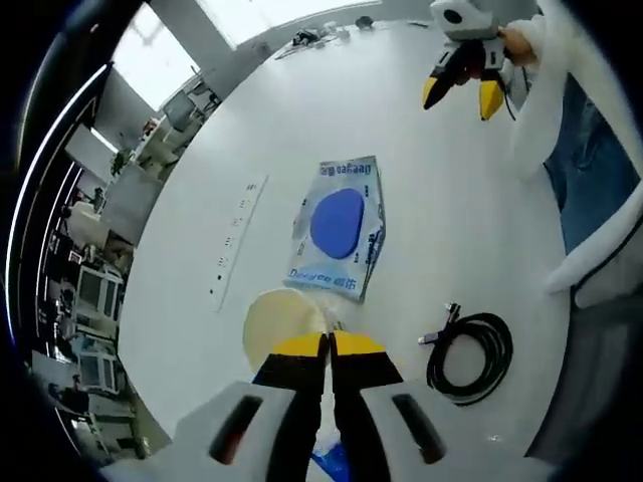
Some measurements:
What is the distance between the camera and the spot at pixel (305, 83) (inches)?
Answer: 22.7 in
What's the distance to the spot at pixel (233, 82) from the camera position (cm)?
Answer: 105.9 cm
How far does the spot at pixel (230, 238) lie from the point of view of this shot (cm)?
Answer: 38.4 cm
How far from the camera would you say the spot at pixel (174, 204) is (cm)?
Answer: 55.0 cm
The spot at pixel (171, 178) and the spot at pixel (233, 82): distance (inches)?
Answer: 36.1 in
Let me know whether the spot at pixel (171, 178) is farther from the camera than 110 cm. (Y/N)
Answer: N
